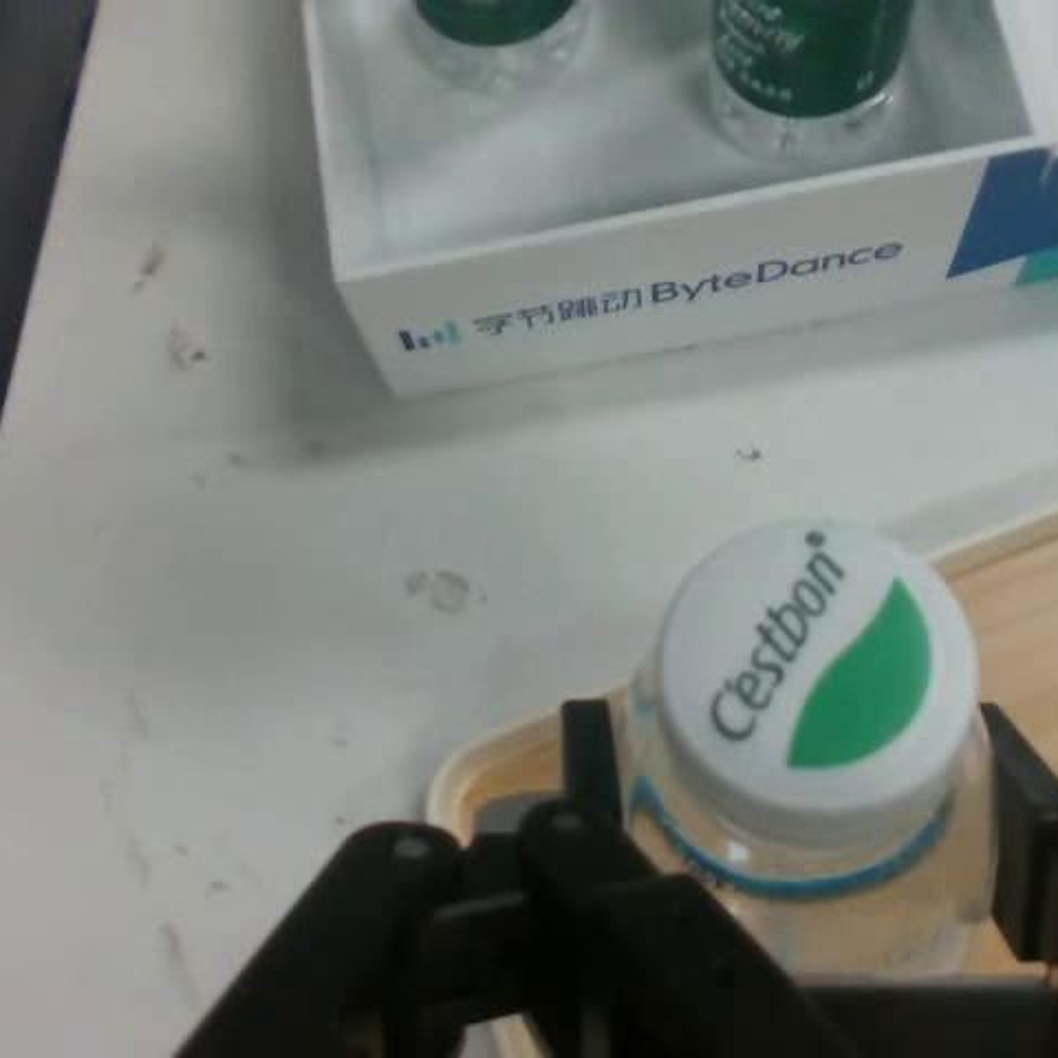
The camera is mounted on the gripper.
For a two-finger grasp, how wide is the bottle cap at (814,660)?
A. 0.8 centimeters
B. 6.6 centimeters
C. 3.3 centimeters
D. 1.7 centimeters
C. 3.3 centimeters
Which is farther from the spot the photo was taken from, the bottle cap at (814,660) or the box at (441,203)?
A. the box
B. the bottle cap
A. the box
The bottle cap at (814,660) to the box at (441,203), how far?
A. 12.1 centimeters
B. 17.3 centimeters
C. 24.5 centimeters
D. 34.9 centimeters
D. 34.9 centimeters
